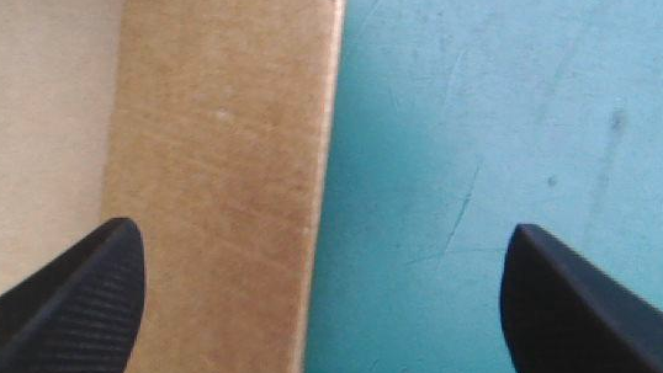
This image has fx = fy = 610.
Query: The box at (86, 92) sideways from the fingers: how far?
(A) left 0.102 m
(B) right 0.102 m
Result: (A) left 0.102 m
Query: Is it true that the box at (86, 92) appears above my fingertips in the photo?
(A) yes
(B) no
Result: (A) yes
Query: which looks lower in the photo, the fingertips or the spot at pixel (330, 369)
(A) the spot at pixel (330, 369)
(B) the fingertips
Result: (A) the spot at pixel (330, 369)
